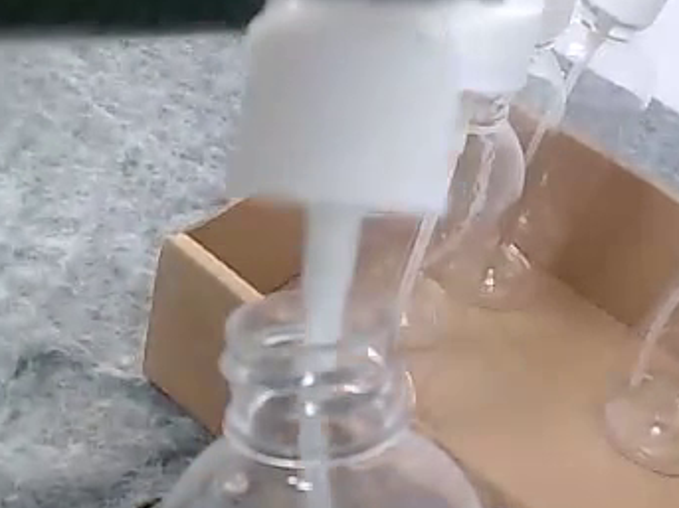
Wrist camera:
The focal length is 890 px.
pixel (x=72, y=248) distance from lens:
28.2 cm
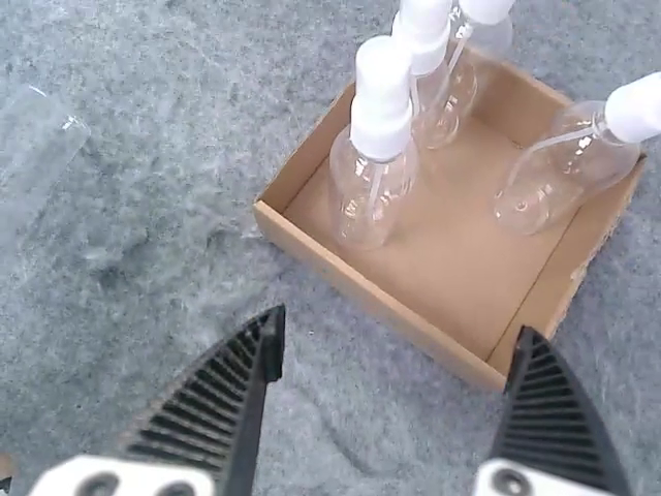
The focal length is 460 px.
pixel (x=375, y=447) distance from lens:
25.5 cm
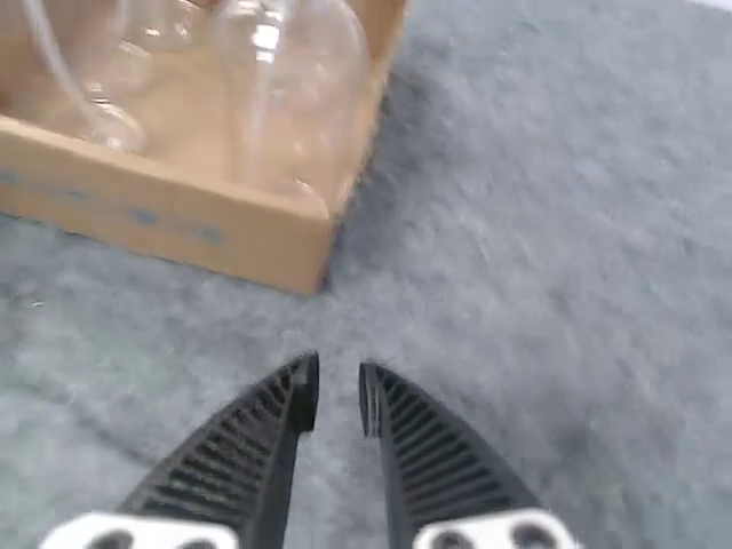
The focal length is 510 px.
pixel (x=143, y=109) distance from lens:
23.5 cm
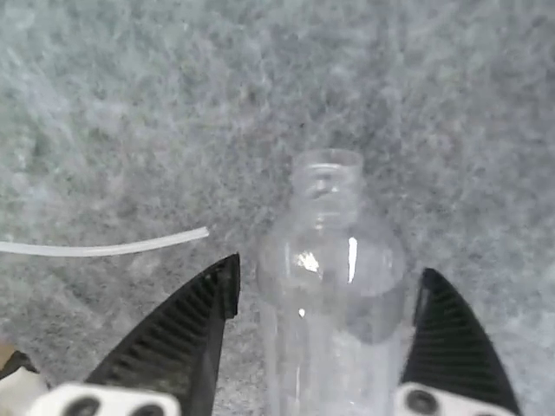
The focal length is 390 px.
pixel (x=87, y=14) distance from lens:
10.5 cm
